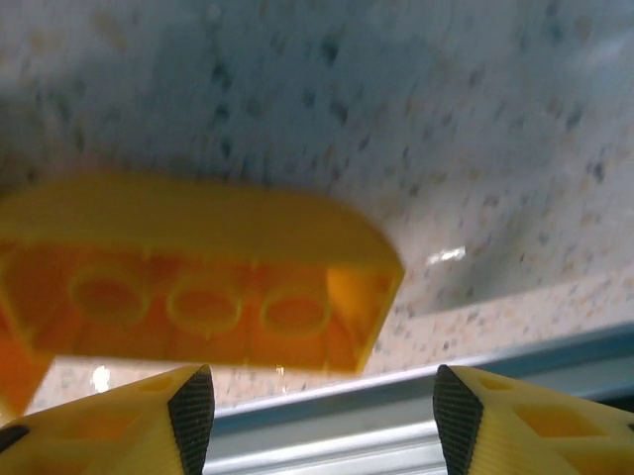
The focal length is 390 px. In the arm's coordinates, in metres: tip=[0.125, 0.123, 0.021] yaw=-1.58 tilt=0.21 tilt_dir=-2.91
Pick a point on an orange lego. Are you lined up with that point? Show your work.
Orange lego: at (198, 277)
Where the gripper would land: (320, 328)
Error right in the picture ≈ -0.020 m
Error up in the picture ≈ 0.041 m
Picture right, in the arm's axes = (cos(yaw), sin(yaw)) = (cos(-1.58), sin(-1.58)) = (-0.009, -1.000)
Picture up, in the arm's axes = (-sin(yaw), cos(yaw)) = (1.000, -0.009)
Move = error right × picture right + error up × picture up = -0.020 × (-0.009, -1.000) + 0.041 × (1.000, -0.009) = (0.041, 0.020) m
Goal = tip + move = (0.125, 0.123) + (0.041, 0.020) = (0.166, 0.143) m
Distance to move = √(0.041² + 0.020²) = 0.046 m
Lined up (within 0.02 m)? 0.046 ≥ 0.02, so no
